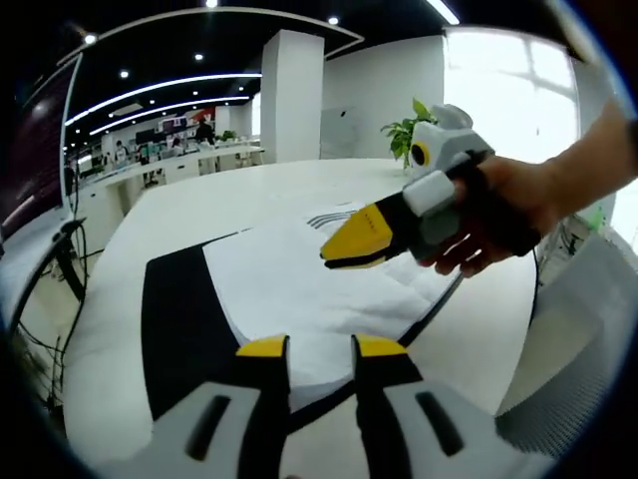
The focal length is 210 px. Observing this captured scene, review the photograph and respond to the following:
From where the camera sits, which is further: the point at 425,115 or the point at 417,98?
the point at 417,98

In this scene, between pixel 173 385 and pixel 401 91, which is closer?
pixel 173 385

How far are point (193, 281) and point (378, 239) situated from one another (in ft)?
0.80

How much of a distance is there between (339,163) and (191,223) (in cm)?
89.3

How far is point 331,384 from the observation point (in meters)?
0.14

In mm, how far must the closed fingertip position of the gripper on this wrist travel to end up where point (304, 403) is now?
69

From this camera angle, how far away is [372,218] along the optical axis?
13.9 cm

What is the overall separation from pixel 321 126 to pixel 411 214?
4.10m

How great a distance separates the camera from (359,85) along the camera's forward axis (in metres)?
2.75

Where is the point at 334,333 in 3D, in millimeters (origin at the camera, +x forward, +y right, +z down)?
(184, 12, 89)

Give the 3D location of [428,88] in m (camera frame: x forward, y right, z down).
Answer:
(1.913, 1.371, -1.939)

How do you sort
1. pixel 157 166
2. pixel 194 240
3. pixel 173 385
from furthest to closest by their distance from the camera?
pixel 157 166, pixel 194 240, pixel 173 385

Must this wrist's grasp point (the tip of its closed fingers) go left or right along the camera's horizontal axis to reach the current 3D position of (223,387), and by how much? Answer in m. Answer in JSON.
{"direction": "left", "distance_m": 0.039}

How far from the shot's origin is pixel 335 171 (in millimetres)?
895

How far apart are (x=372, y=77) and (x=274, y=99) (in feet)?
5.20

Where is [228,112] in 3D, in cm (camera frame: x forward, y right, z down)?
(554.2, -306.9, -421.4)

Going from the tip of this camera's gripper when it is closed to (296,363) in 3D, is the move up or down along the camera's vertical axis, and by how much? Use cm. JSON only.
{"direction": "down", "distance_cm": 4.7}

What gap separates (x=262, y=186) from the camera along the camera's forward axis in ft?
2.14

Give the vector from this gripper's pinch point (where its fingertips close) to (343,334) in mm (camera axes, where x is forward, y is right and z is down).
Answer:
(67, 17, 31)

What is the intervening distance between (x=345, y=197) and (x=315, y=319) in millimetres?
418

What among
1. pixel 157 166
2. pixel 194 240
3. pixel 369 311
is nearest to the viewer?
pixel 369 311

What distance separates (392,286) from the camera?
236 mm

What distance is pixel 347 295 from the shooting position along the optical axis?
0.23 meters

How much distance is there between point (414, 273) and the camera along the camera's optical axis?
25.6 centimetres

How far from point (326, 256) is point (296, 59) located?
3229mm

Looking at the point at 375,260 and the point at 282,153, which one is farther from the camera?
the point at 282,153

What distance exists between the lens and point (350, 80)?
9.353 feet
